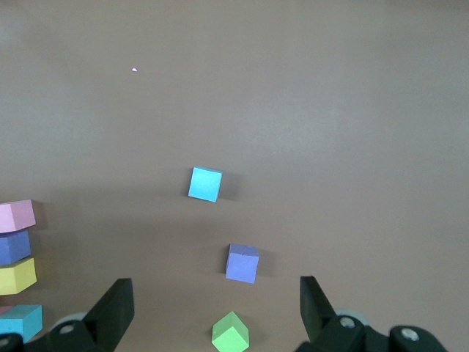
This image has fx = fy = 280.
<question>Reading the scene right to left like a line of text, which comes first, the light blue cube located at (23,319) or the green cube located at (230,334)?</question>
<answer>the green cube</answer>
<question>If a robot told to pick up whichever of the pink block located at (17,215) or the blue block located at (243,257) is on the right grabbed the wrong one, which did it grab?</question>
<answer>the pink block</answer>
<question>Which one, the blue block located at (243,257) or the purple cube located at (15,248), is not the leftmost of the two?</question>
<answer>the blue block</answer>
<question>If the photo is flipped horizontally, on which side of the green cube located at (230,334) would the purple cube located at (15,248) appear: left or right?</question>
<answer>right</answer>
